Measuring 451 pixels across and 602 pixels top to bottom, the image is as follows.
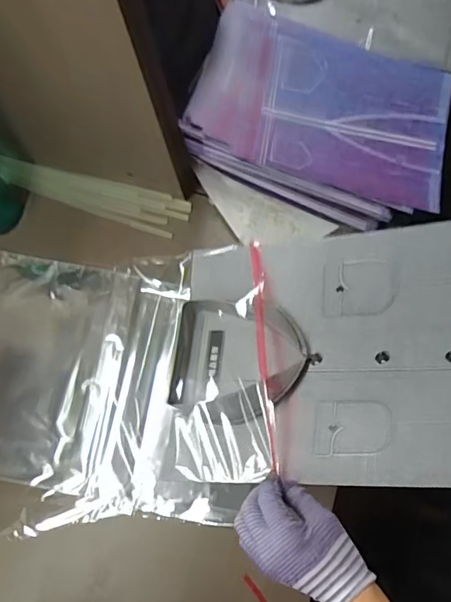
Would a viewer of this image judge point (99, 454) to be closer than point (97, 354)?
Yes

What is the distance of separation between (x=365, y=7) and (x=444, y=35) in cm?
12.9

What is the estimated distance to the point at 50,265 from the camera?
70.6 cm

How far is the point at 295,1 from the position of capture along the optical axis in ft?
2.772

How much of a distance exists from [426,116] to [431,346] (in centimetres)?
37.7

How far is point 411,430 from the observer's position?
1.326ft

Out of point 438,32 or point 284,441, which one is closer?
point 284,441

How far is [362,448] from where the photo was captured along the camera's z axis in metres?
0.409

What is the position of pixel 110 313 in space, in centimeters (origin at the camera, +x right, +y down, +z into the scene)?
(-14.6, 3.5, 65.9)

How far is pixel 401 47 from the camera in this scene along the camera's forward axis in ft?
2.526

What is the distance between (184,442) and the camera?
0.468m

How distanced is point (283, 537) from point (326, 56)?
643 millimetres

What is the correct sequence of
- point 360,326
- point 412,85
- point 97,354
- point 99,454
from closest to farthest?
1. point 360,326
2. point 99,454
3. point 97,354
4. point 412,85

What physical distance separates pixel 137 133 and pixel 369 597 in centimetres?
57.0

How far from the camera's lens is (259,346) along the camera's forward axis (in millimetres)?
509

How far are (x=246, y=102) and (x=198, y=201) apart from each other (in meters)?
0.137

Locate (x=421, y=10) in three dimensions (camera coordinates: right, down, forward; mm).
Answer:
(307, -406, 810)

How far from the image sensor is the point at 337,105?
2.332 ft

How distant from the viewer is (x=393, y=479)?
37.6cm

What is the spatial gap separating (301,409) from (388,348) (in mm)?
111

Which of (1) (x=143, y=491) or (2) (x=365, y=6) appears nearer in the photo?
(1) (x=143, y=491)

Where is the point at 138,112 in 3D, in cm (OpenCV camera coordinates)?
(-8.8, -18.7, 61.1)

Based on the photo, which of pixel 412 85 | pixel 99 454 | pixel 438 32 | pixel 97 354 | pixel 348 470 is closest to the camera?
pixel 348 470
